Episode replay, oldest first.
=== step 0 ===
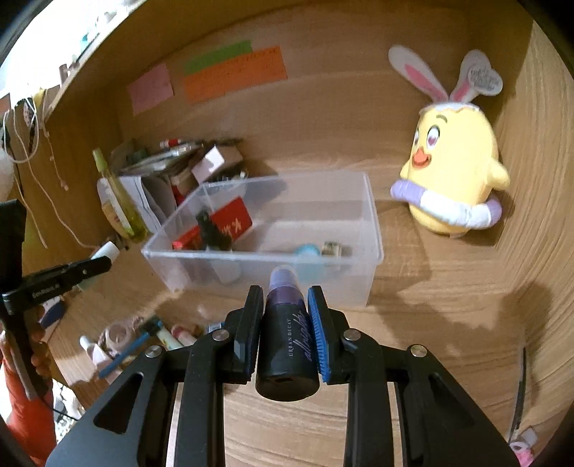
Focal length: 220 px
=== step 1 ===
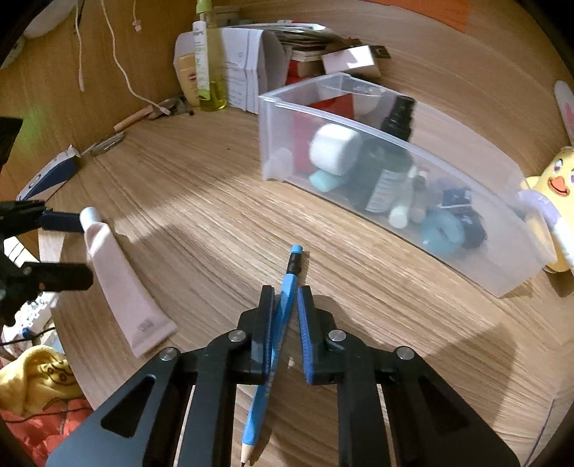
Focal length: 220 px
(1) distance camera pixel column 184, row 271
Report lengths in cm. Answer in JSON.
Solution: {"answer_cm": 13.9}
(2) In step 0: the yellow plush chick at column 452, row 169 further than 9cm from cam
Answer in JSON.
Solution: {"answer": true}
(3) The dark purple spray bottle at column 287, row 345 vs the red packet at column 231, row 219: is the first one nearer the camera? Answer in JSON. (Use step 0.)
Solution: {"answer": true}
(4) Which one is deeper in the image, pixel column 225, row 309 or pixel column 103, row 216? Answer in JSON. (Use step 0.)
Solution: {"answer": "pixel column 103, row 216"}
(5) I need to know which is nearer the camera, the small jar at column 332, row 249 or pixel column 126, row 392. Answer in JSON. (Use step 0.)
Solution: {"answer": "pixel column 126, row 392"}
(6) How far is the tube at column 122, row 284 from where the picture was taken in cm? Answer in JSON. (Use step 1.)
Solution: {"answer_cm": 11.8}
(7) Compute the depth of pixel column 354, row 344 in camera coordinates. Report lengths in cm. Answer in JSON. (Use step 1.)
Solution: {"answer_cm": 7.2}
